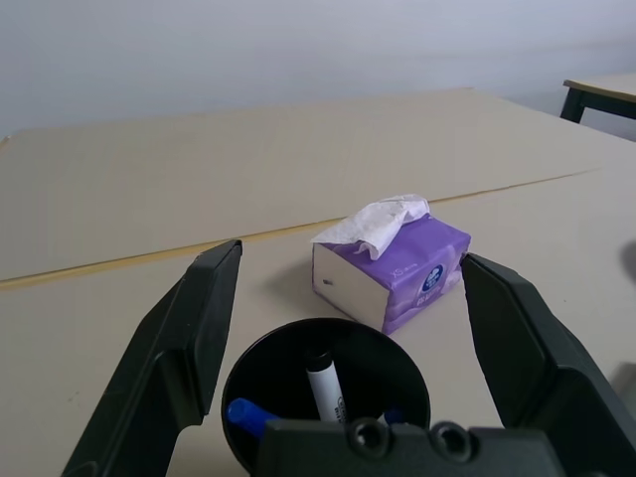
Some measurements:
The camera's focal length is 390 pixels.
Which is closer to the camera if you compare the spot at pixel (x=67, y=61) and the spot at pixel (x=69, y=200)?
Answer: the spot at pixel (x=69, y=200)
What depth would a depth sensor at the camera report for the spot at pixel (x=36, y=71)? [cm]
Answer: roughly 77.0 cm
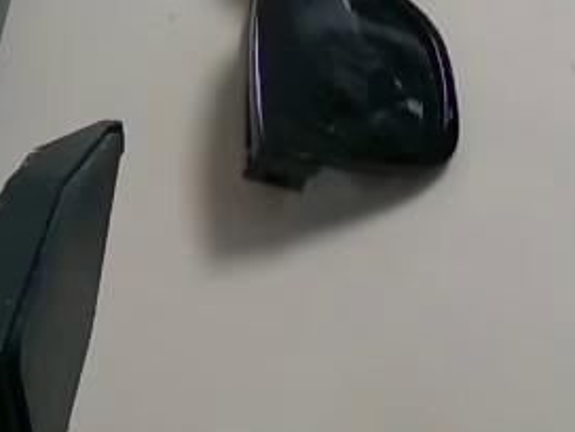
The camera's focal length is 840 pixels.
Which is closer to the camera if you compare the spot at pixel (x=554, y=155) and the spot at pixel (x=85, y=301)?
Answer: the spot at pixel (x=85, y=301)
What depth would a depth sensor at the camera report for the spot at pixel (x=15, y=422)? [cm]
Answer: roughly 8.4 cm
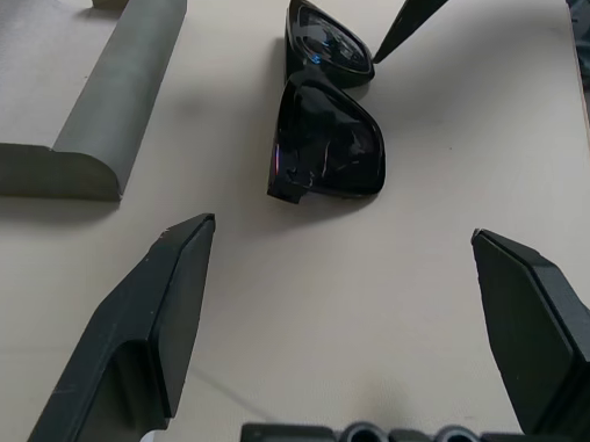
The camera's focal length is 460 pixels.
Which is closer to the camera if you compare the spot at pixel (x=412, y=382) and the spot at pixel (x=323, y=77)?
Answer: the spot at pixel (x=412, y=382)
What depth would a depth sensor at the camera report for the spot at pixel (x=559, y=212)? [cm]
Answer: roughly 19.5 cm
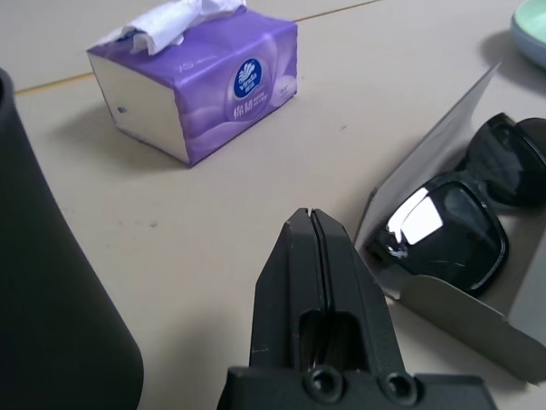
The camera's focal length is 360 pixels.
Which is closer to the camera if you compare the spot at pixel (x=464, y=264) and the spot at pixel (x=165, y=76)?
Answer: the spot at pixel (x=464, y=264)
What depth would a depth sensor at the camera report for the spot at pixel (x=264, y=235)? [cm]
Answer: roughly 18.5 cm
